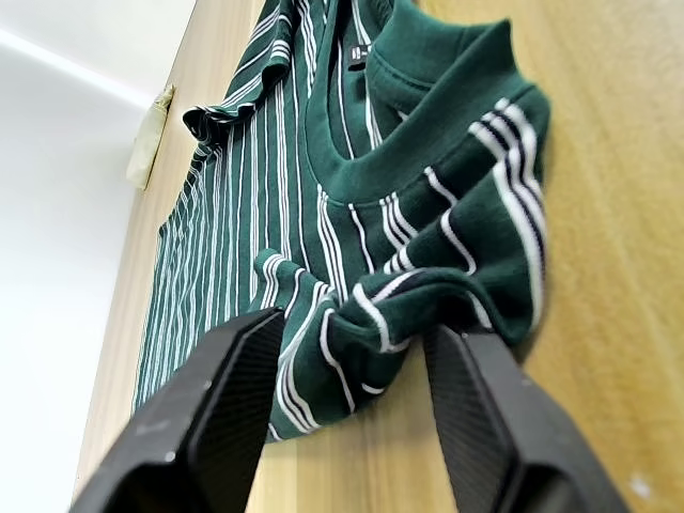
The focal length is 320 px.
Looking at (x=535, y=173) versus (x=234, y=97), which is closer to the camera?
(x=535, y=173)

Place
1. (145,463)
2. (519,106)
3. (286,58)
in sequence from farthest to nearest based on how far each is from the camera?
1. (286,58)
2. (519,106)
3. (145,463)

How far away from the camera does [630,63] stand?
82 millimetres

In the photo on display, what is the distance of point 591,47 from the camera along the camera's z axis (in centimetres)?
8.9

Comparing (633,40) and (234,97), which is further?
(234,97)

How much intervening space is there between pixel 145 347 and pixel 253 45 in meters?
0.341

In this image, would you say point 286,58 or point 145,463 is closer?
point 145,463

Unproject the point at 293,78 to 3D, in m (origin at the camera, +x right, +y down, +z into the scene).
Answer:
(-0.037, -0.139, 0.228)

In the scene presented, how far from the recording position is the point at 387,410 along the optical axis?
114 millimetres

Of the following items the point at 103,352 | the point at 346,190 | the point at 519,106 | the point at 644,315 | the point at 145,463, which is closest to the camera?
the point at 145,463

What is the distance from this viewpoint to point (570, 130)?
0.090 meters

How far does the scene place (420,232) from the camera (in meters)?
0.101

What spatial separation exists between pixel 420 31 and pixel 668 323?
111 mm

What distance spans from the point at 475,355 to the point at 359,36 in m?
0.171

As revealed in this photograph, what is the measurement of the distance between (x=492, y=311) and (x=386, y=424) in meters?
0.061

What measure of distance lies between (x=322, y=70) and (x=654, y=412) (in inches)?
7.89

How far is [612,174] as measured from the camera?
0.264ft

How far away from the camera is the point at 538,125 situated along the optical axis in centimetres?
9.1

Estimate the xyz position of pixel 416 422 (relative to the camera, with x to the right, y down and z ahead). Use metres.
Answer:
(0.024, 0.049, 0.109)

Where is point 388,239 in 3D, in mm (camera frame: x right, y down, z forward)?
(15, -12, 110)

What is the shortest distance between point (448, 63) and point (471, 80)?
0.017m

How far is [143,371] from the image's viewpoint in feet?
1.199

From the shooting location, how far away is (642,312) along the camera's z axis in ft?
0.235
